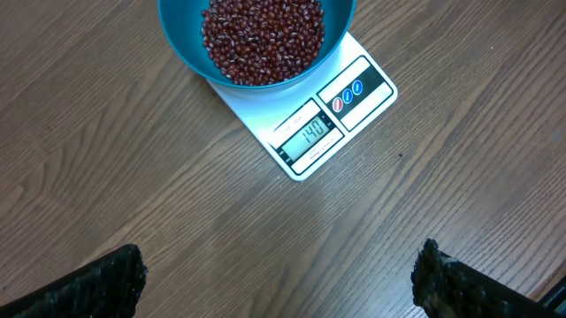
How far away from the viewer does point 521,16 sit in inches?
12.96

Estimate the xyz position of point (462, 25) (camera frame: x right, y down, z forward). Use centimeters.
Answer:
(20.9, -15.7, 33.2)

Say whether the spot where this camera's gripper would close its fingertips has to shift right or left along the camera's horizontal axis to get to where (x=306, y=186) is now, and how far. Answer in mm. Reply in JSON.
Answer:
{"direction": "right", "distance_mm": 26}

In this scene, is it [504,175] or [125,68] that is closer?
[504,175]

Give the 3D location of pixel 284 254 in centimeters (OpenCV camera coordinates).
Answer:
(0.0, 10.6, 32.0)

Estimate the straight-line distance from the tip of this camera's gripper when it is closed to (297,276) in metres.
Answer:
0.243

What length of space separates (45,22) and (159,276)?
1.143 feet

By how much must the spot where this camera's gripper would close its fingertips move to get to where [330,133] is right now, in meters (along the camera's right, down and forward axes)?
(0.051, -0.062, 0.218)

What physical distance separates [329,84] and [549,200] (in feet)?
0.892

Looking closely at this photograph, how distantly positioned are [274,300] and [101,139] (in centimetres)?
27.8

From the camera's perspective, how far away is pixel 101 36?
0.355m

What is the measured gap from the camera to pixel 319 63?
0.232 meters

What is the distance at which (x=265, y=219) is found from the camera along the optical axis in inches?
12.78

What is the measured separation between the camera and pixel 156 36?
35.1cm

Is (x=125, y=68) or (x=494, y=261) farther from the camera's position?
(x=125, y=68)

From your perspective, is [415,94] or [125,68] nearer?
[415,94]

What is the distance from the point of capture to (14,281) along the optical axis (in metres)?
0.334

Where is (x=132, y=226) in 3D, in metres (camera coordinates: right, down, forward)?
(-0.176, 0.078, 0.332)

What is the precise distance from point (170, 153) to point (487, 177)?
0.361 metres

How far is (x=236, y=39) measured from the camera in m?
0.289

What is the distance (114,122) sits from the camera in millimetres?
344

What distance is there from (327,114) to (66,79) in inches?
12.73

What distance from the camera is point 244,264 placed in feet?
1.055

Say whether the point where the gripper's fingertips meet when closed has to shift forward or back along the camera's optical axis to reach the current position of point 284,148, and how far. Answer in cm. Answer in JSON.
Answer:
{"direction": "forward", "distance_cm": 21.7}

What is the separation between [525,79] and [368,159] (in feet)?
0.661
